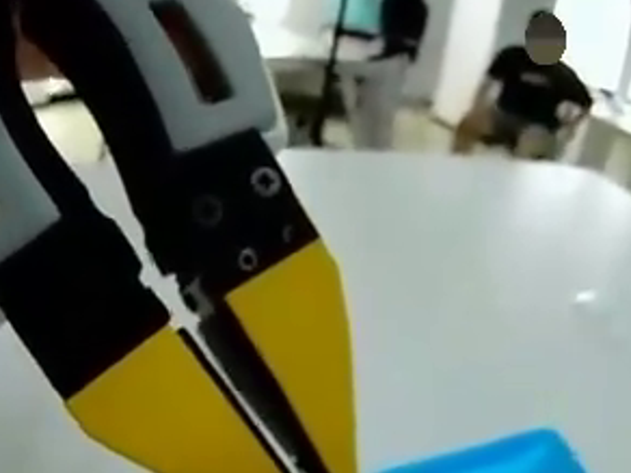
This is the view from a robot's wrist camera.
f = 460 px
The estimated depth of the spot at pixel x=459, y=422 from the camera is 29.7 centimeters.
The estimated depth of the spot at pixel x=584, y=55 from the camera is 370.3 centimeters.
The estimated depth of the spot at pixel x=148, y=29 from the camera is 7.4 centimeters.
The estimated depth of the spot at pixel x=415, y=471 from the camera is 20.1 centimeters.
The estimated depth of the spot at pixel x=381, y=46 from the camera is 205.2 centimeters.
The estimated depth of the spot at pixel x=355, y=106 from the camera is 217.2 centimeters.
